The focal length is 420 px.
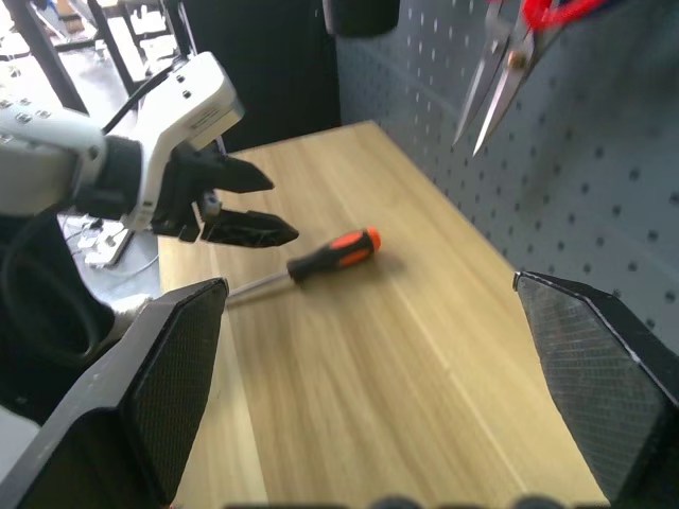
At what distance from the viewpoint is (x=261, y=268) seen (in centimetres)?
37.8

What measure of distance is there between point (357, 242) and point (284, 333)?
3.81 inches

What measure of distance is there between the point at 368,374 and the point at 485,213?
19.5cm

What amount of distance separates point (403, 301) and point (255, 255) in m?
0.14

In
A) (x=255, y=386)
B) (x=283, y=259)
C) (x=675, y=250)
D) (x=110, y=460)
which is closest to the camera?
(x=110, y=460)

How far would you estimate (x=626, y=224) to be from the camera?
0.25 metres

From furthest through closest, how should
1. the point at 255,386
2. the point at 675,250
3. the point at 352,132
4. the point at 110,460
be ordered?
the point at 352,132, the point at 255,386, the point at 675,250, the point at 110,460

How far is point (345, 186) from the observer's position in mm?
465

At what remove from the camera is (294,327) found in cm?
32.8

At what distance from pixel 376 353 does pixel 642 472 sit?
0.24 meters

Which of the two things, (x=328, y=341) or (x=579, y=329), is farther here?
(x=328, y=341)

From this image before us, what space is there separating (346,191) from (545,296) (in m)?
0.38

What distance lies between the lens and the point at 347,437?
263 mm

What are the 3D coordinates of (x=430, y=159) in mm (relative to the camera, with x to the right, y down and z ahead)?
(106, -106, 463)

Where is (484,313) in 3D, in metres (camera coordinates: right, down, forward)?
(0.115, 0.045, 0.320)

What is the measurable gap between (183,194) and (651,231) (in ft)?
0.94

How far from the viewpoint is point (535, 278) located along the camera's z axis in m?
0.10

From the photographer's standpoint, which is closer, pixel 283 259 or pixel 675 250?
pixel 675 250

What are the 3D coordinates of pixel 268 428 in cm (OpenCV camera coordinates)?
(-4.3, 11.3, 27.1)

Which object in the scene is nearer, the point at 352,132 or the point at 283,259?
the point at 283,259

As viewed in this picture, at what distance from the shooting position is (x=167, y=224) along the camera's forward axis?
0.928 ft

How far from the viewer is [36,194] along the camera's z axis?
231 mm

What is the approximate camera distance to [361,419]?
0.887ft
